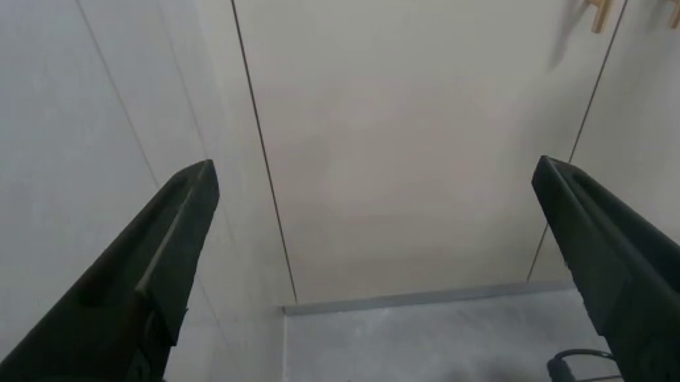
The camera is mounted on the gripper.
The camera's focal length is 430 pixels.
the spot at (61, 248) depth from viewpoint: 0.18 m
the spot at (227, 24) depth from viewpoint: 0.41 m
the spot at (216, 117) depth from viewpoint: 0.42 m
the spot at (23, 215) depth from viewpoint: 0.16 m
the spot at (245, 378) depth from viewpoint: 0.47 m
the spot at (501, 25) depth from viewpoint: 0.44 m
